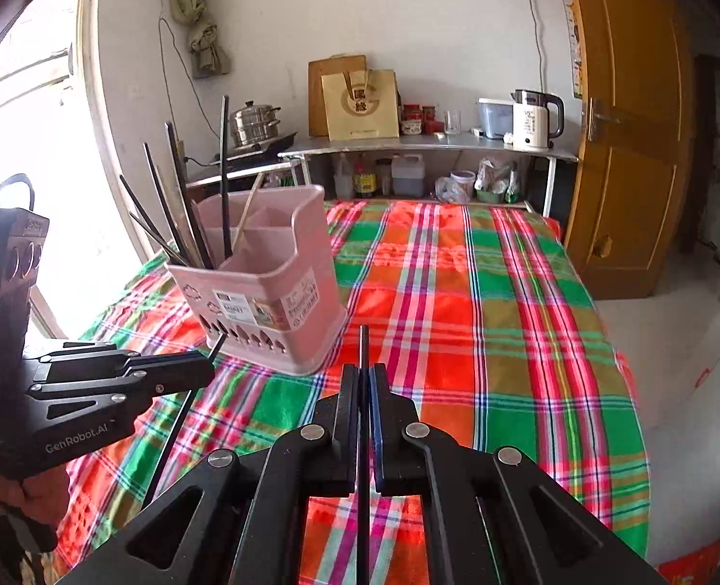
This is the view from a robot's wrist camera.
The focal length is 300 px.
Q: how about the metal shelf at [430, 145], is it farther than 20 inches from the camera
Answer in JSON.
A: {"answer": true}
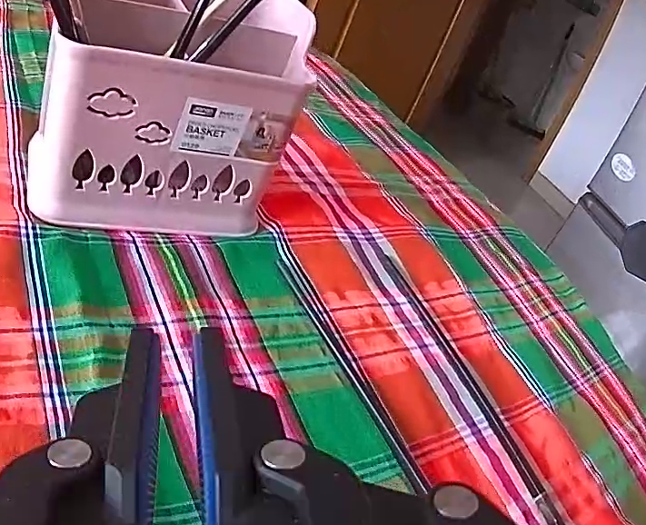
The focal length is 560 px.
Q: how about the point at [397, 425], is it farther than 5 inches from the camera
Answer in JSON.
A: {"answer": true}
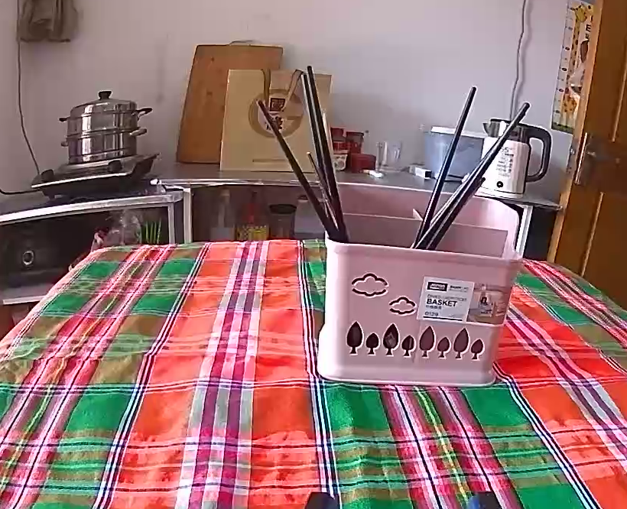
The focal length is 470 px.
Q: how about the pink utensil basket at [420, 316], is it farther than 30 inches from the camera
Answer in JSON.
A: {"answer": false}
